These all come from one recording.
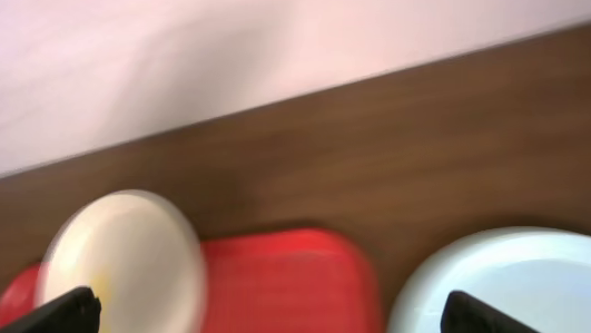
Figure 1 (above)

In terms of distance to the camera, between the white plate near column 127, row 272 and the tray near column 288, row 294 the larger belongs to the white plate.
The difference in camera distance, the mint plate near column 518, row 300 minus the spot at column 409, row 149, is -0.072 m.
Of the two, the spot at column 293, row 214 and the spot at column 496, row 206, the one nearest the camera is the spot at column 496, row 206.
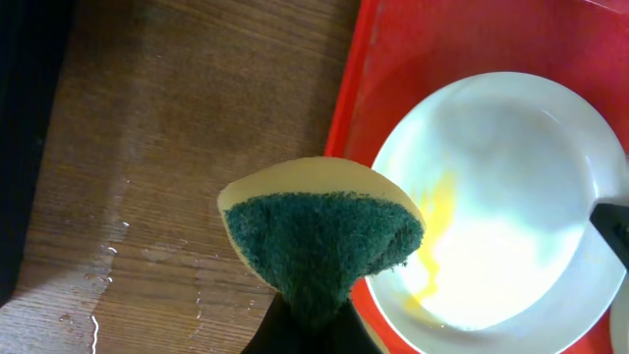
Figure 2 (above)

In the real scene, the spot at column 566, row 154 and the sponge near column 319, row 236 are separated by 0.233 m, point to point.
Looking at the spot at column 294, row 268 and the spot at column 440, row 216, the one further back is the spot at column 440, row 216.
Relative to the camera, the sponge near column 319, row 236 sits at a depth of 0.070 m.
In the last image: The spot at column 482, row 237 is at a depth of 0.219 m.
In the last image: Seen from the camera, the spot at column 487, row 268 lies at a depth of 0.221 m.
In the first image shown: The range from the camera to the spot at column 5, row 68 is 0.297 m.
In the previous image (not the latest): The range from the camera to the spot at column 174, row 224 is 0.337 m.
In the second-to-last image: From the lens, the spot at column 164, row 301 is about 0.328 m away.
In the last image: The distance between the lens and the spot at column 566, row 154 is 0.222 m.
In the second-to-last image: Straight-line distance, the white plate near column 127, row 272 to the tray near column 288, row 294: 0.172 m.
